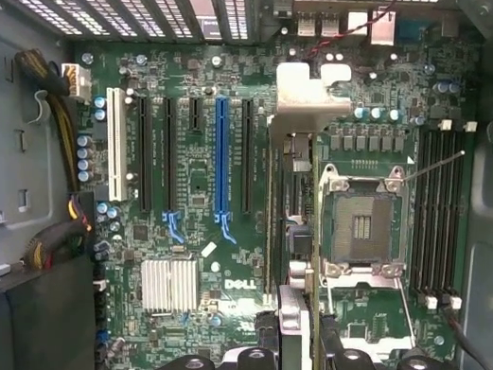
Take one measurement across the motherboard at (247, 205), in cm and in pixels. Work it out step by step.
Physical size ≈ 30.6 cm
Opposite edges: (96, 213), (469, 195)
Apparent size = √((469 − 96)² + (213 − 195)²) = 373 px
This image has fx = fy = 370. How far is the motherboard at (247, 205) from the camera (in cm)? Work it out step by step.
Distance = focal length × physical size ÷ apparent size = 370 × 30.6 ÷ 373 = 30.4 cm
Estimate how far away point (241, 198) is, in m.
0.295
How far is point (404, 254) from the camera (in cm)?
31.2
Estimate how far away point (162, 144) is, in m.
0.296
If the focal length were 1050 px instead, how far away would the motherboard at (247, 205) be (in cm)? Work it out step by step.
Distance = focal length × physical size ÷ apparent size = 1050 × 30.6 ÷ 373 = 86.1 cm
